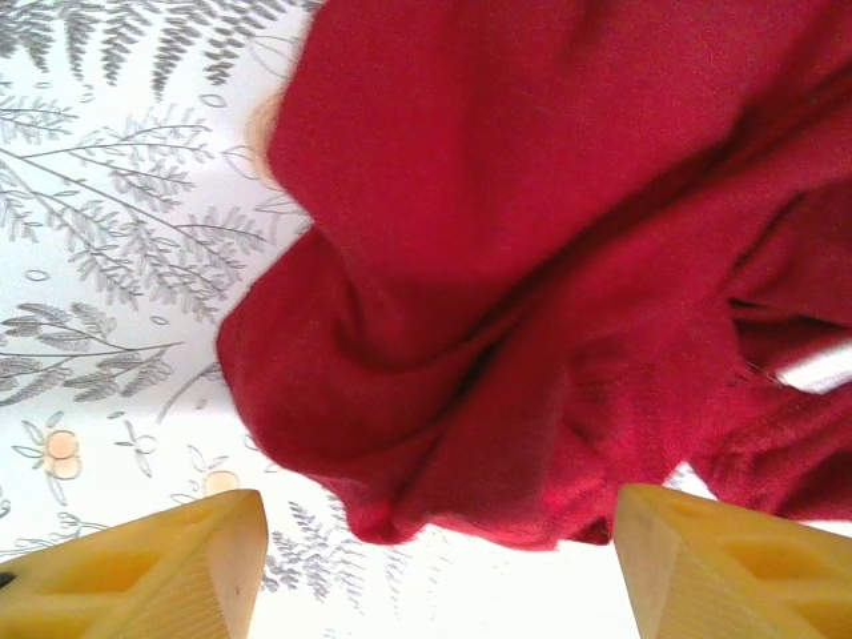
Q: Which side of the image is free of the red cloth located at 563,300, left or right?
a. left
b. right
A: a
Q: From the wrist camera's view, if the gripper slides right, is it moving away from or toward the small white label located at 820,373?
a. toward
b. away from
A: a
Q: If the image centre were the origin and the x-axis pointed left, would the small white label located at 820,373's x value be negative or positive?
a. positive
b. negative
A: b
